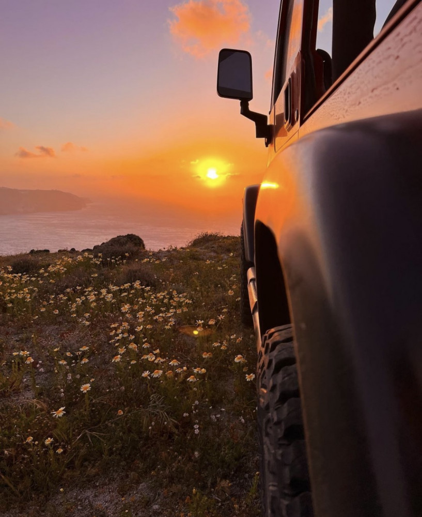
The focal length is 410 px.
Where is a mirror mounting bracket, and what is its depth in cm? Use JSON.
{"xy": [258, 121], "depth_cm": 182.5}
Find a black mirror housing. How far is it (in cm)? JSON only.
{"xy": [235, 74], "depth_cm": 169.9}
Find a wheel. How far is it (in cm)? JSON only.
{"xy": [244, 284], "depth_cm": 214.1}
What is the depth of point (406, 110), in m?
0.659
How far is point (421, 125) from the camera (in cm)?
64.0
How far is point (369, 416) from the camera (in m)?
0.621
